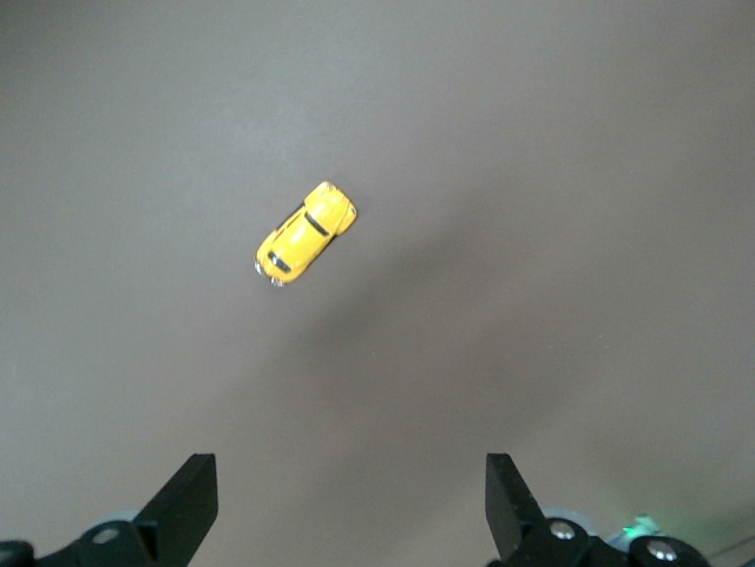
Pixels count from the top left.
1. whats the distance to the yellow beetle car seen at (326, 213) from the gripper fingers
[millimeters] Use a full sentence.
From the end effector fingertips to the yellow beetle car seen at (326, 213) it is 298 mm.
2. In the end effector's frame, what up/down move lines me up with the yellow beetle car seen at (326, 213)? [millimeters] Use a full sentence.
The TCP, moving up or down in the end effector's frame to center on the yellow beetle car seen at (326, 213), needs to go 109 mm up.
